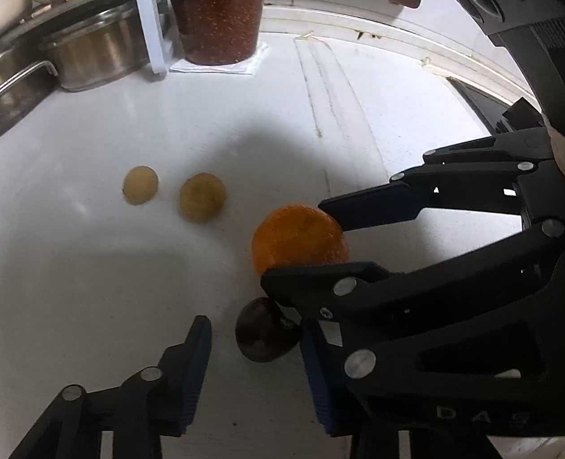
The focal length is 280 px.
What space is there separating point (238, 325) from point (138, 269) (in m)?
0.070

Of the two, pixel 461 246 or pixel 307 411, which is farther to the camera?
pixel 461 246

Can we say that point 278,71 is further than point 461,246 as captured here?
Yes

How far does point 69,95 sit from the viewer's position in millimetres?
239

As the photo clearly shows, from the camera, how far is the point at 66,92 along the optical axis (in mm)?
244

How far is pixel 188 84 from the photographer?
0.793ft

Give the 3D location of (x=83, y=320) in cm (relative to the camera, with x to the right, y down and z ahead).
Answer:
(-11.0, 4.9, 11.7)

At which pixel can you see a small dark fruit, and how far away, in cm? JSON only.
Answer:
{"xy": [265, 330], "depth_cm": 10.6}

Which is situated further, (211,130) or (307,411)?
(211,130)

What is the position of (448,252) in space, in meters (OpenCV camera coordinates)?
(0.116, 0.013, 0.167)

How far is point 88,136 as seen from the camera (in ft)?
0.641

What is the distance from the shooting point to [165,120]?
0.207 m

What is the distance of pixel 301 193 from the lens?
0.176 m

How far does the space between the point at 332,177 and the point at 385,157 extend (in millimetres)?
57

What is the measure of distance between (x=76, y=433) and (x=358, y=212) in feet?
0.453

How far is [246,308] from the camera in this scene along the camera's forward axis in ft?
0.371

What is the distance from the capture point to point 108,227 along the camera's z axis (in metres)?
0.149

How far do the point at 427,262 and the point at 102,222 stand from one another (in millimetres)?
212
